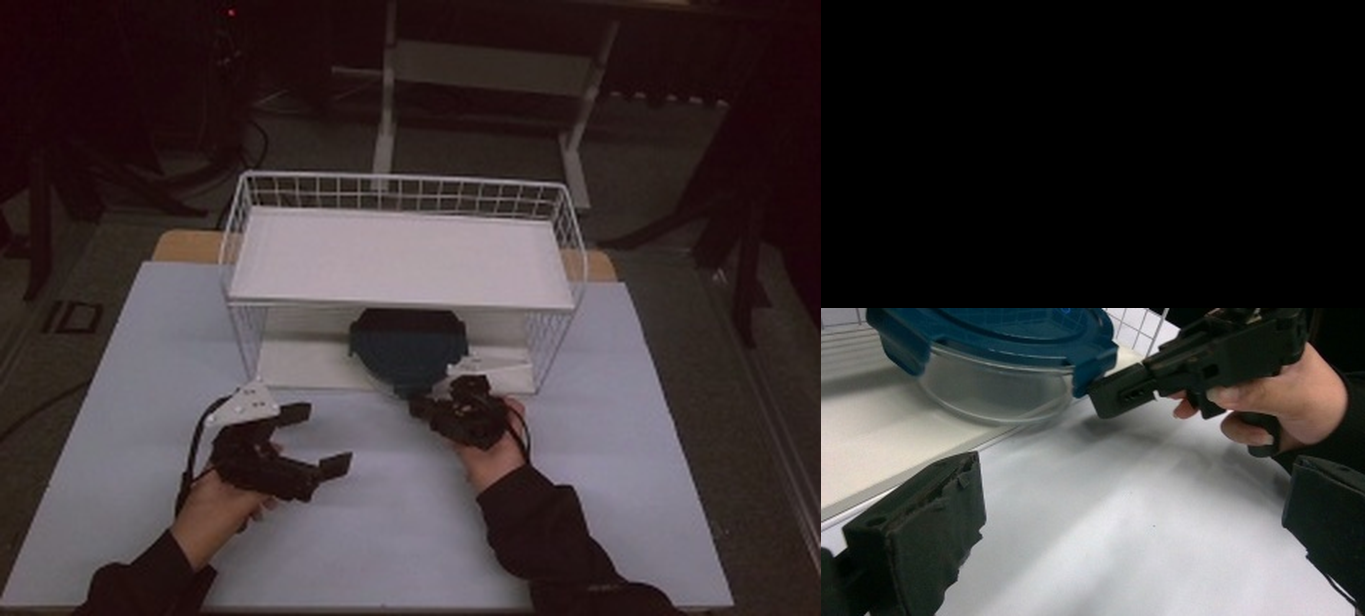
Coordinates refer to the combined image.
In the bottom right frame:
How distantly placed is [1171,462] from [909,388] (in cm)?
21.1

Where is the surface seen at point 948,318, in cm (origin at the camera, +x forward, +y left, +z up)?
(18.9, 8.7, 8.7)

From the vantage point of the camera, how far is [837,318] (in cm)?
25.7

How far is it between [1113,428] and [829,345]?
22.4 cm

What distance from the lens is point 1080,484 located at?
0.227 metres

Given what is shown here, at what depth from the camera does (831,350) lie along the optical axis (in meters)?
0.230

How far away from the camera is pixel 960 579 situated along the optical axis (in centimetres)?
16.2

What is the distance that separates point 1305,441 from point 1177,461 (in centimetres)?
10.0

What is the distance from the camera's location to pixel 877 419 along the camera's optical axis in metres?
0.200

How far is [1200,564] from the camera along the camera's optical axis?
8.11 inches

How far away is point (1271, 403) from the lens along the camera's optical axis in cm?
20.5

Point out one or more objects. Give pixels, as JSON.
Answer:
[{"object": "blue-lidded glass container", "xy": [991, 350]}]

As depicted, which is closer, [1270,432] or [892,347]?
[892,347]

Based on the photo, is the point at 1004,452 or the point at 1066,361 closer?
the point at 1066,361

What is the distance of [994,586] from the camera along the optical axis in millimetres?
164

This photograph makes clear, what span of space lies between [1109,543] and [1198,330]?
0.163 m

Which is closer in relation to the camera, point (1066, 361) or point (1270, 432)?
point (1066, 361)

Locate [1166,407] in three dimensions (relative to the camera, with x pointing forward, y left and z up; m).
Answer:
(0.333, -0.080, 0.058)
